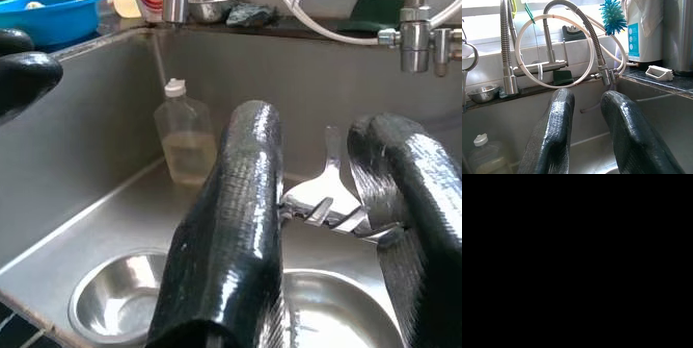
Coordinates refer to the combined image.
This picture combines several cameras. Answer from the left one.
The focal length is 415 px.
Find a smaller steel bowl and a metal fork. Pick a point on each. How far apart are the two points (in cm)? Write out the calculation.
Smaller steel bowl: pixel (122, 303), depth ≈ 46.1 cm
Metal fork: pixel (328, 204), depth ≈ 8.9 cm
Offset across the image ≈ 26.1 cm
Depth offset = 46.1 - 8.9 = 37.2 cm
Straight-line distance = √(offset across the image² + depth offset²) = √(26.1² + 37.2²) = 45.4 cm
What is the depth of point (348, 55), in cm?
50.7
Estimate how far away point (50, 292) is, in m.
0.49
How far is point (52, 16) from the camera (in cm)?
55.6
